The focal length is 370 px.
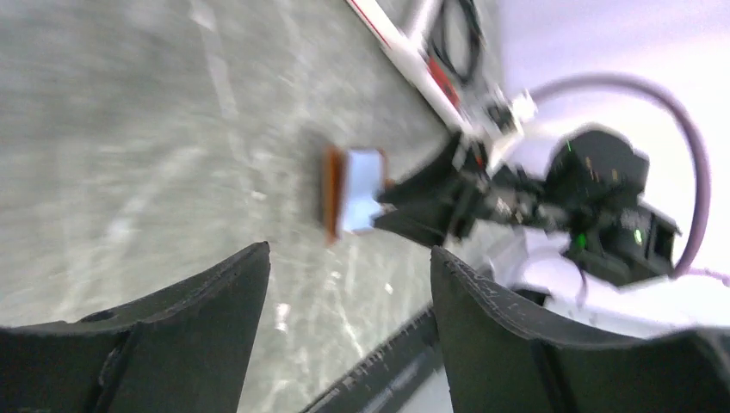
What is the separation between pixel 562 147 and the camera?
0.330m

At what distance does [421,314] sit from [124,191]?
1.469 ft

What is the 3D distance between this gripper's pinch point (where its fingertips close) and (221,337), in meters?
0.061

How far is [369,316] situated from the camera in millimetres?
500

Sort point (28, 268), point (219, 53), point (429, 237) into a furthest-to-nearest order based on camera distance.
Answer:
point (429, 237) > point (219, 53) > point (28, 268)

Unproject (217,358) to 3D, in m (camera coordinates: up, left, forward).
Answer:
(-0.040, 0.039, 0.098)

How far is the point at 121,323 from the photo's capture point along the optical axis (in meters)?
0.072

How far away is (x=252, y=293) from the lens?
12.8cm

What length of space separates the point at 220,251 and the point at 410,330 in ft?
1.105

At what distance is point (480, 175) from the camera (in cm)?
34.9

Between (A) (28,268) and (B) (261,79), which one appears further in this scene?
(B) (261,79)

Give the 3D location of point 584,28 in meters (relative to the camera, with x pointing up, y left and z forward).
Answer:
(0.331, -0.406, 0.676)

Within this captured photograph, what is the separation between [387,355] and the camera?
1.749 feet

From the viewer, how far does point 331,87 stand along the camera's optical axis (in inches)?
16.69

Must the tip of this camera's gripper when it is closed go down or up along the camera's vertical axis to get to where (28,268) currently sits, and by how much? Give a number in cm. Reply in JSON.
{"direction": "down", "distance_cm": 2.3}

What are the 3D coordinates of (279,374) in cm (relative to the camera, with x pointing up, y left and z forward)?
(-18.0, 9.2, 40.1)

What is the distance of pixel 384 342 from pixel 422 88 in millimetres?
364

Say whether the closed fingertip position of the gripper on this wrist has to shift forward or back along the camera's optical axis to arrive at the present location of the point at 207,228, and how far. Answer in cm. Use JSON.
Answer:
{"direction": "forward", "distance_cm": 18.4}

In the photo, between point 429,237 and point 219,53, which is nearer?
point 219,53

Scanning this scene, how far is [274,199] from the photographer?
38.1 cm

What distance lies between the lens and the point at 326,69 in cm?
41.7

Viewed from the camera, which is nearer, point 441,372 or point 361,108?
point 361,108

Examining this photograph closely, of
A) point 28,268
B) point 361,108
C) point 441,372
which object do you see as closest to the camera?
point 28,268

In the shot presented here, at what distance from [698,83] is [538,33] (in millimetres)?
279

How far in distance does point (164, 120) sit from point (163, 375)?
28.2 centimetres

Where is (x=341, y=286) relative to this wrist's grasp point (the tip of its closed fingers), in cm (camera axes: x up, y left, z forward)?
(-7.7, 2.2, 30.8)

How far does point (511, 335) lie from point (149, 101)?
1.044 ft
